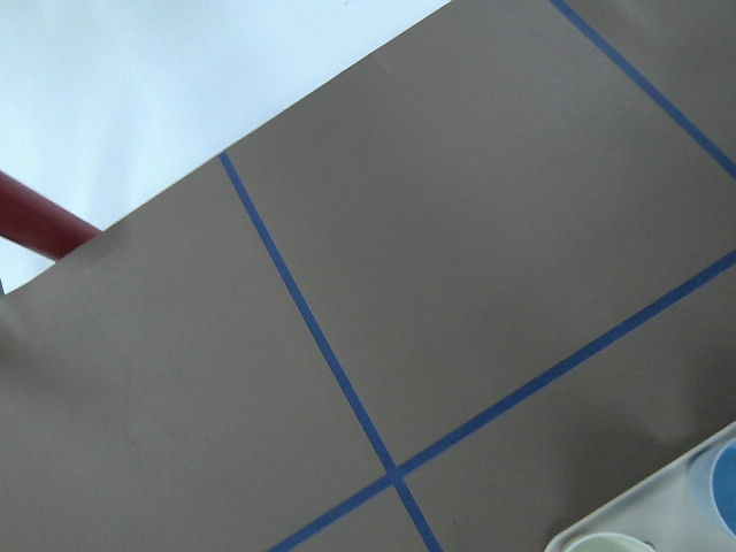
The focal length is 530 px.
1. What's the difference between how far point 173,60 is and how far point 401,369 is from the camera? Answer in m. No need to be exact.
0.34
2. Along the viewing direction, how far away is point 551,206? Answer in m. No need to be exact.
0.51
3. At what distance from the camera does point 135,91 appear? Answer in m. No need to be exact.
0.83
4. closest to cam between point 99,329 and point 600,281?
point 600,281
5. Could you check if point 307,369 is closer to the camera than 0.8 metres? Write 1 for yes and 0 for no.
1
